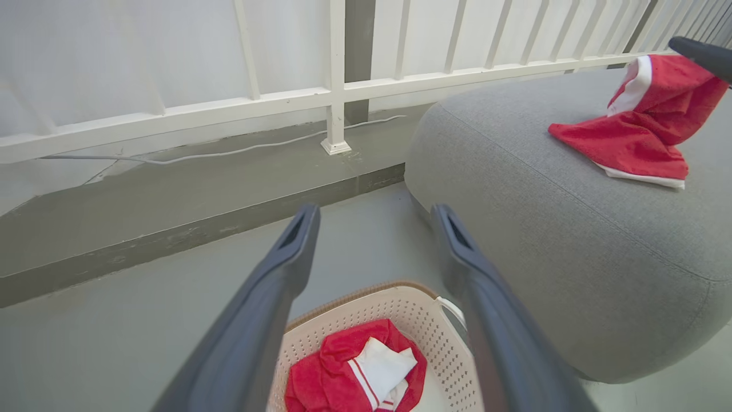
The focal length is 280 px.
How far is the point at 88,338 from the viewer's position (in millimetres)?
477

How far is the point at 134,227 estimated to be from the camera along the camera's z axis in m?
0.580

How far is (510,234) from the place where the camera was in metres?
0.438

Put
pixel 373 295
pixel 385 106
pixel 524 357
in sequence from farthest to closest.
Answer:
1. pixel 385 106
2. pixel 373 295
3. pixel 524 357

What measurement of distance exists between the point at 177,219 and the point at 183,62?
1.444 feet

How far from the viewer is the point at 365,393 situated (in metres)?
0.397

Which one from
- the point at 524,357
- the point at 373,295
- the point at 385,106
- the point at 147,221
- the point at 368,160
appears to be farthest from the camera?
the point at 385,106

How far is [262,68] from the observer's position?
842mm

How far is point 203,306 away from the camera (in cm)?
54.3

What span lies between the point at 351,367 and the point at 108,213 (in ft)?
2.057

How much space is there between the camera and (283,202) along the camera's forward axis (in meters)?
0.691

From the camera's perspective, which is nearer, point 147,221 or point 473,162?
point 473,162

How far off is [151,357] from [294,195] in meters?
0.417

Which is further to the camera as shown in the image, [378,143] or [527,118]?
[378,143]

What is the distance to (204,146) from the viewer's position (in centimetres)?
82.6

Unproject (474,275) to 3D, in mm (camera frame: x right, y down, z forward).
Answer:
(30, 22, 75)

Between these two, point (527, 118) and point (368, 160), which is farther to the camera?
point (368, 160)

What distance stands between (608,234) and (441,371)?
0.327 metres

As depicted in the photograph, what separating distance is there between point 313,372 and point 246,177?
0.498 m

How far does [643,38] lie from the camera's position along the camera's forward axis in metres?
1.464

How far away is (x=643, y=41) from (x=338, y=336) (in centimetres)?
220.7

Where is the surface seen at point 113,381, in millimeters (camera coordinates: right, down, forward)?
(-422, 310, 436)

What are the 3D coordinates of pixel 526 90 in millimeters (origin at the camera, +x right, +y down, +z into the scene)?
(329, -218, 562)
